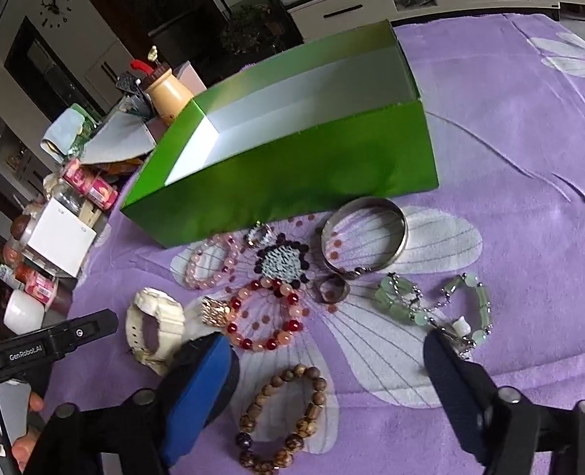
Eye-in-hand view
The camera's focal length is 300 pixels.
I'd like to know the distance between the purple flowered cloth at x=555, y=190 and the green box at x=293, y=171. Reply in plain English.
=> ~18.2 cm
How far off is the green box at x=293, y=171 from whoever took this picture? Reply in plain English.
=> Somewhere near 20.1 cm.
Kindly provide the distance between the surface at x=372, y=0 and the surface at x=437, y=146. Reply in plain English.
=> 169.5 cm
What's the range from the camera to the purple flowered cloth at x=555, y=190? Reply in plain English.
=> About 14.5 cm.
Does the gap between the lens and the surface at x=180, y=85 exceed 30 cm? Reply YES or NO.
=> YES
